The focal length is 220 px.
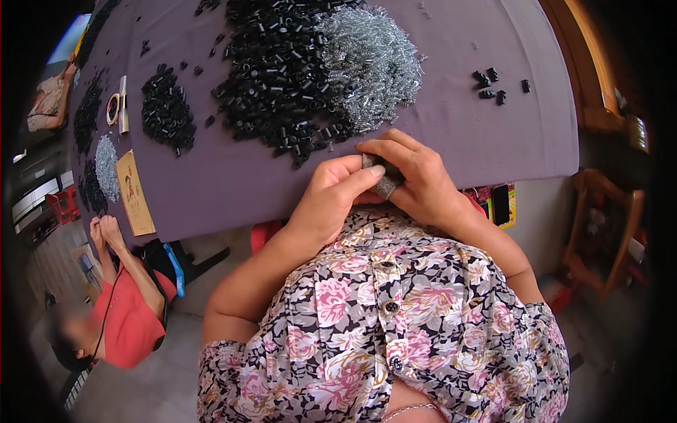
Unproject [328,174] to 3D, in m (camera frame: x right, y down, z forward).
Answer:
(-0.008, -0.051, 0.218)

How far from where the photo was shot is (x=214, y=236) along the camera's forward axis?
1.082 metres

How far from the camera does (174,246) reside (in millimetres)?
708

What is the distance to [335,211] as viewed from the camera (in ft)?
0.675

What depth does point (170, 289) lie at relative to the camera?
2.023 feet

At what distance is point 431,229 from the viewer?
0.269m

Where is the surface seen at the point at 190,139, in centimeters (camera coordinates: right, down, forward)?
(-23.4, -13.6, 27.0)

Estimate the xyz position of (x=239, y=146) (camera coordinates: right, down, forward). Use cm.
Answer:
(-14.1, -11.4, 28.0)

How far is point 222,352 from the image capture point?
18.6 centimetres

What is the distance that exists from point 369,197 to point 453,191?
0.351ft

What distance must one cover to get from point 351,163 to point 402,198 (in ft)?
0.217

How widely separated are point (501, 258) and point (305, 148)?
0.979ft

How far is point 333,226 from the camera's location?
0.698 feet

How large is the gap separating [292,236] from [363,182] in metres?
0.091

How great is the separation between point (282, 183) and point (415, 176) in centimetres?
18.2

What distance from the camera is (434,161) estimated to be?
0.192m

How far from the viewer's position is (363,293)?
17.7 centimetres
